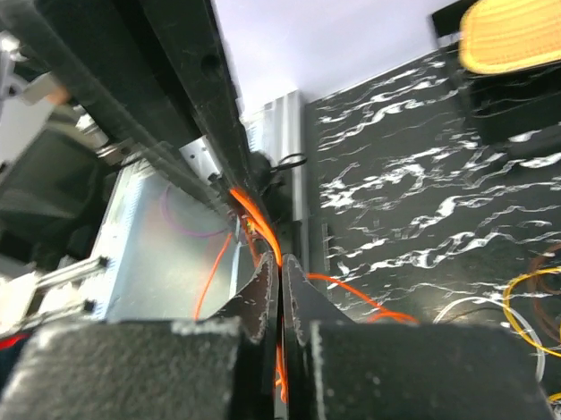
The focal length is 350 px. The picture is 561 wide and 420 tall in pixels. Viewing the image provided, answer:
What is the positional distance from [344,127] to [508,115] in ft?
0.91

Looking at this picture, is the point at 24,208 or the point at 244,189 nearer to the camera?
the point at 244,189

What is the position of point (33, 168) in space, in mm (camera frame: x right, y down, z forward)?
(-1002, -169, 1419)

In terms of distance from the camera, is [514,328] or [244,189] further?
[514,328]

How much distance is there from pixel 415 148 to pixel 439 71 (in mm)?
159

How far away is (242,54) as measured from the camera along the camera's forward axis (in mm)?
703

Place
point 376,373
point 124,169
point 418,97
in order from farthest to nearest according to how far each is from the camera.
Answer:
point 124,169 > point 418,97 > point 376,373

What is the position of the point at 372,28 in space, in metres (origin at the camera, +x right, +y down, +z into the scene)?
(0.170, -0.335, 0.641)

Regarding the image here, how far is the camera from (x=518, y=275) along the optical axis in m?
0.37

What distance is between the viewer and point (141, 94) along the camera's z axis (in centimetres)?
12.7

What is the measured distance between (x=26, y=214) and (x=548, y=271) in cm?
165.8

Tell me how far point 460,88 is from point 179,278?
58.0cm

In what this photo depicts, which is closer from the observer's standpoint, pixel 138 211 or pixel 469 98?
pixel 469 98

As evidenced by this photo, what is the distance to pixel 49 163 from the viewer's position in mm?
1472

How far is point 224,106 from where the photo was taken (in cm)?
13.9

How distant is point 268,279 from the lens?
4.34 inches

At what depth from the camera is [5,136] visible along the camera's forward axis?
82.16 inches

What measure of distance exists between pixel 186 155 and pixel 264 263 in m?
0.05

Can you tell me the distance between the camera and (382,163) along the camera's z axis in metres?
0.55

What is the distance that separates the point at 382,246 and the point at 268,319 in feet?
1.39

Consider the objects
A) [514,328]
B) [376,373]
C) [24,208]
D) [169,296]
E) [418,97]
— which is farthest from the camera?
[24,208]

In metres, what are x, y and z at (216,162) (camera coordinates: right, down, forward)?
(-0.026, -0.020, 0.144)

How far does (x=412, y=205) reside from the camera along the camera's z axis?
1.587 feet
